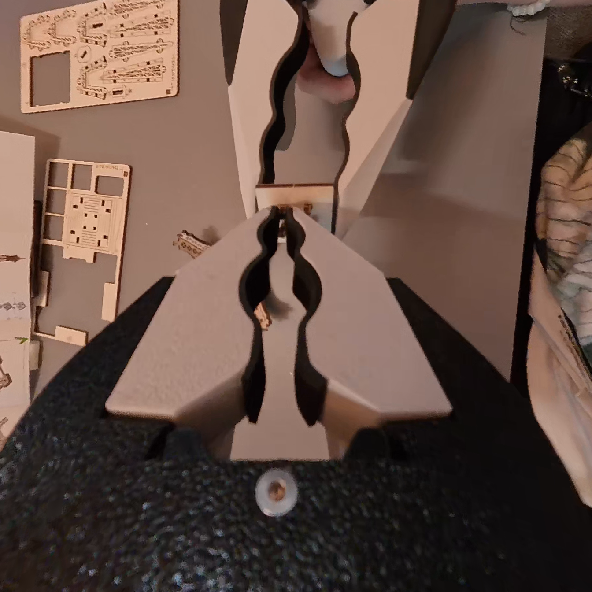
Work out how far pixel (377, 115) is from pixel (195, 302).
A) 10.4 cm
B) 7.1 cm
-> A) 10.4 cm
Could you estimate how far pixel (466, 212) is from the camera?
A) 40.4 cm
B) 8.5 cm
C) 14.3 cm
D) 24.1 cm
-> D) 24.1 cm
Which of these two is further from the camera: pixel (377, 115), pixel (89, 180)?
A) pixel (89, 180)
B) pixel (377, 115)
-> A) pixel (89, 180)
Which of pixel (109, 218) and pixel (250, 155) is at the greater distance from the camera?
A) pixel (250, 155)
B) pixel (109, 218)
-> B) pixel (109, 218)
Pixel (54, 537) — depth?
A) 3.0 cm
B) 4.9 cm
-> B) 4.9 cm
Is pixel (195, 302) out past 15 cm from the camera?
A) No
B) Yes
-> A) No
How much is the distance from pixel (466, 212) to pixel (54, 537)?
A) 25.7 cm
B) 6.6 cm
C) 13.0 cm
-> A) 25.7 cm
